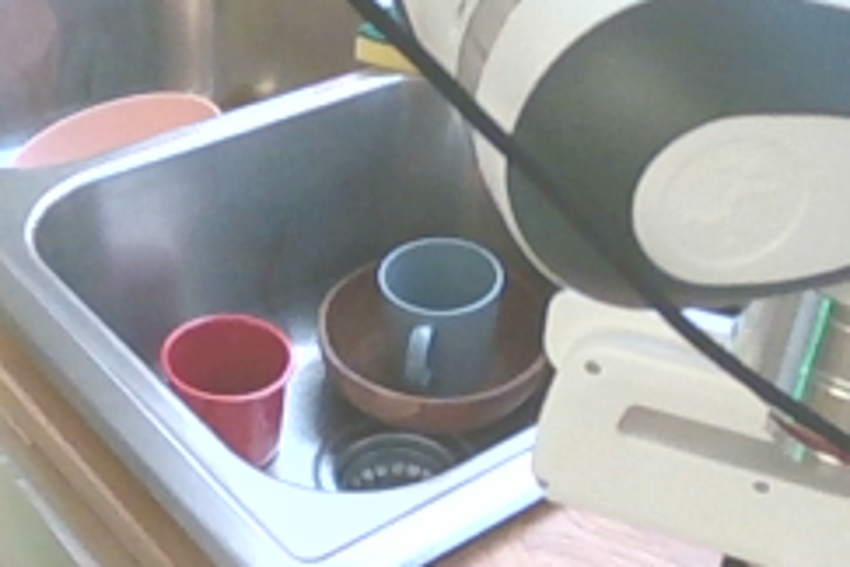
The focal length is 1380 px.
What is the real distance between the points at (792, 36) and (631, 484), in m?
0.201
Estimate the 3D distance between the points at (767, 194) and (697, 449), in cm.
15.3
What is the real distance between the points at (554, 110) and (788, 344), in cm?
12.4
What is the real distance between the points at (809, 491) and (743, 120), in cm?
17.7
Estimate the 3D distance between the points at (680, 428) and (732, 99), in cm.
17.4
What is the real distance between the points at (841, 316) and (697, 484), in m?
0.099
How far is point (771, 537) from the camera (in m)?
0.448
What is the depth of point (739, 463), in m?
0.440
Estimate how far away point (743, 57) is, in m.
0.294
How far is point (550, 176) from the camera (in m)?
0.311
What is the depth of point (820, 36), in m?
0.298
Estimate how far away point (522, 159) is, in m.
0.314
